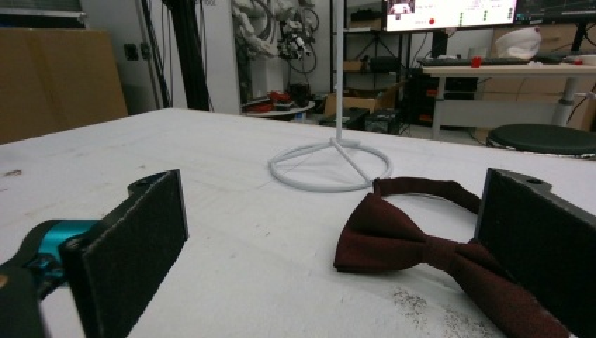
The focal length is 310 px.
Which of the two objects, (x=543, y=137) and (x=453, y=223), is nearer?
(x=453, y=223)

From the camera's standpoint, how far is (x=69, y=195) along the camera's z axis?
1.019 feet

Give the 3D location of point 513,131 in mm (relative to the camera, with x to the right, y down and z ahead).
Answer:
(734, -125, 1030)

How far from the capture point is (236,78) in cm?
274.5

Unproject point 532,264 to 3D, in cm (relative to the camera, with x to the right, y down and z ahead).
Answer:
(5.7, 2.3, 7.4)

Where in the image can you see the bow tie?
[415, 247]

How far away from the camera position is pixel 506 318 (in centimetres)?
14.3

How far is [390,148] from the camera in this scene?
0.39 meters

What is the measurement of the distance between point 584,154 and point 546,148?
3.49 inches

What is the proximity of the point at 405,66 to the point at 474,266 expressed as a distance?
301.7 centimetres

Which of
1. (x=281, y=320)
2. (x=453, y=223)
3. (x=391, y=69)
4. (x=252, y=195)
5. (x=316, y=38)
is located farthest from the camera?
(x=316, y=38)

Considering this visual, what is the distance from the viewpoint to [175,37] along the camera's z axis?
1.49 meters

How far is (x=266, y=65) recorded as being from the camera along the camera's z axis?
3.01 metres

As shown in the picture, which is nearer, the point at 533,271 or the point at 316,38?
the point at 533,271

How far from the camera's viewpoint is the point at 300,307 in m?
0.17

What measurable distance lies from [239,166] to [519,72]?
1.30 metres

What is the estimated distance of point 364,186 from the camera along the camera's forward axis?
0.967ft

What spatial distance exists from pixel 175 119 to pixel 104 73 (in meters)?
1.58
